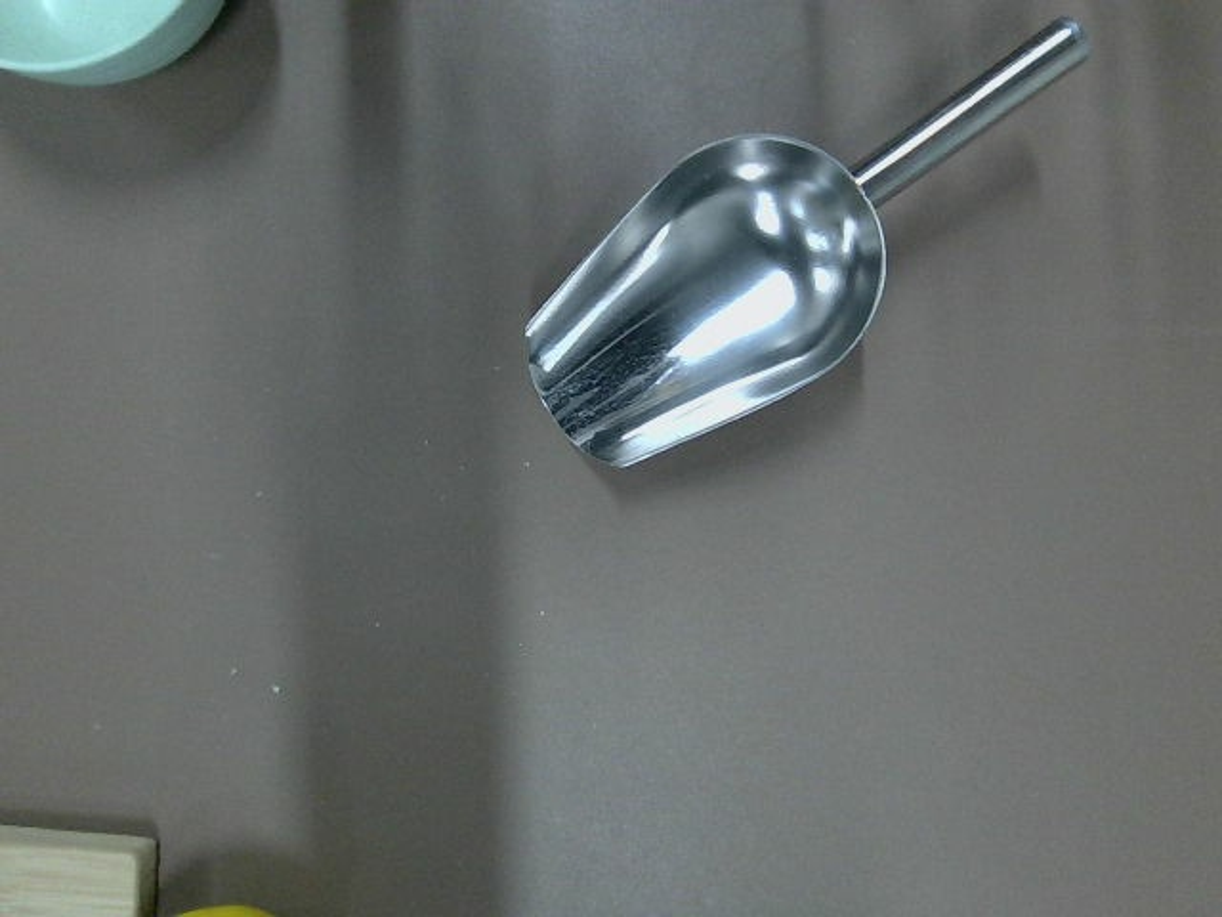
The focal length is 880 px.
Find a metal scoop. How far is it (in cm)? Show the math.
Position in the image: (716, 298)
Edges: (732, 140), (883, 291)
Size in the image = sqrt((883 - 732)^2 + (291 - 140)^2) = 214 px
True size: about 8.1 cm
Depth = focal length * true size / size in the image = 880 * 8.1 / 214 = 33.3 cm
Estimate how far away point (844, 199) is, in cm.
32.8
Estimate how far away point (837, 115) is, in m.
0.371
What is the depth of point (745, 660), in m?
0.369
